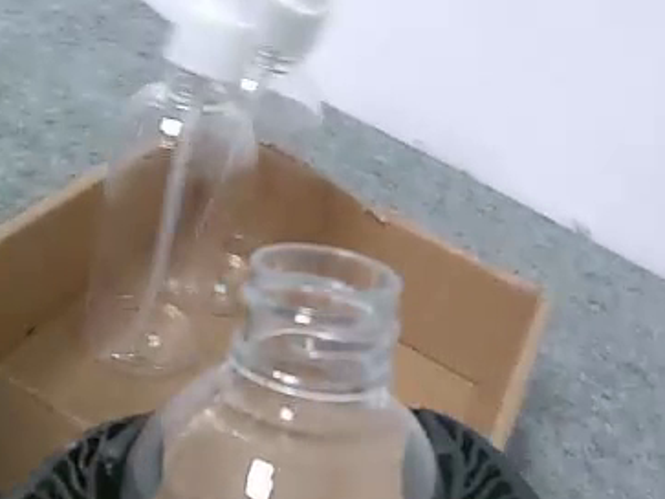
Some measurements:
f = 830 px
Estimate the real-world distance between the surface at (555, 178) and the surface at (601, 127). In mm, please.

About 32 mm

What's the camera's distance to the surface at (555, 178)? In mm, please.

About 418 mm

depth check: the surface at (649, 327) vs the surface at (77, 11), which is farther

The surface at (77, 11)

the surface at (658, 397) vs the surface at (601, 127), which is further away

The surface at (601, 127)

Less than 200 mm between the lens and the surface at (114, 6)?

No

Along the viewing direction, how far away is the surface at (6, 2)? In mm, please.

About 421 mm

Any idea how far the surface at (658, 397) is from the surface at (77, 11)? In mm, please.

About 336 mm

